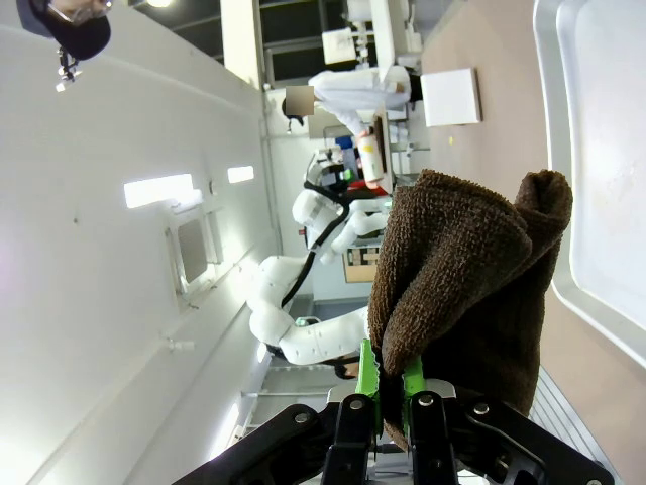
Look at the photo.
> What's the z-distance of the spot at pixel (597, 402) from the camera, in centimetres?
approx. 29.7cm
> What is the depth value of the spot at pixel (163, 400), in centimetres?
approx. 243.6cm
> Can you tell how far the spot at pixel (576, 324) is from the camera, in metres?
approx. 0.354m
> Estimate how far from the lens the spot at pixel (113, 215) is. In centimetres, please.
approx. 211.2cm
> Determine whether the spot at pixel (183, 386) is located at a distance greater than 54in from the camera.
yes
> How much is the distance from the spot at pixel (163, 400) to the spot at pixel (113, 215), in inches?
approx. 54.5in
